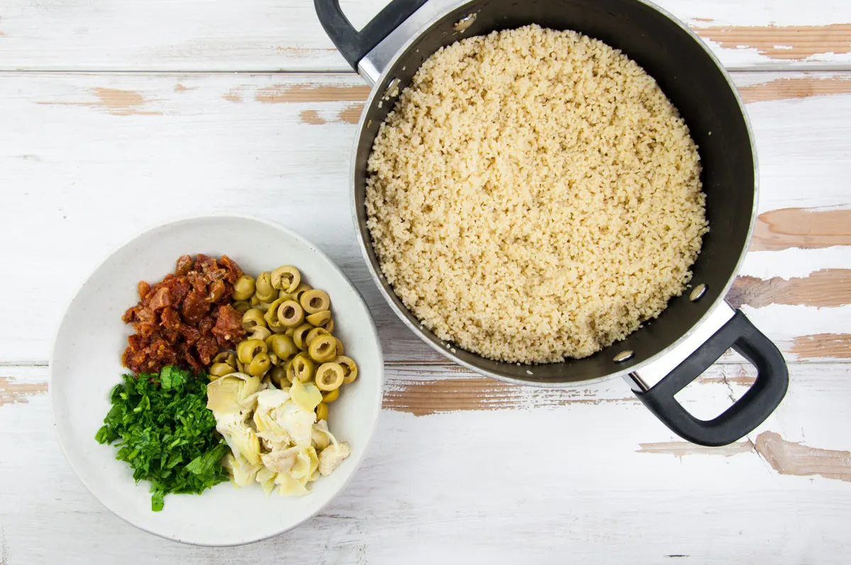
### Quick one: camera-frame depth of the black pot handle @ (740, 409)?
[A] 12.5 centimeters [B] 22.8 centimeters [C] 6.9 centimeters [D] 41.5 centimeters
D

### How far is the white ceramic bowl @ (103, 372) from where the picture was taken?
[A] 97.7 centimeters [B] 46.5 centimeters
B

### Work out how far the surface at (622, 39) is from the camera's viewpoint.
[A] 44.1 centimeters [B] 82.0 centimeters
A

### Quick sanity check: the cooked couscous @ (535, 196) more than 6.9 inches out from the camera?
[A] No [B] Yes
B

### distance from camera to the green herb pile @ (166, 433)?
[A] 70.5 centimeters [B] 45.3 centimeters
B

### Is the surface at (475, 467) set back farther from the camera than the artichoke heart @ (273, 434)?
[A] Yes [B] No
A

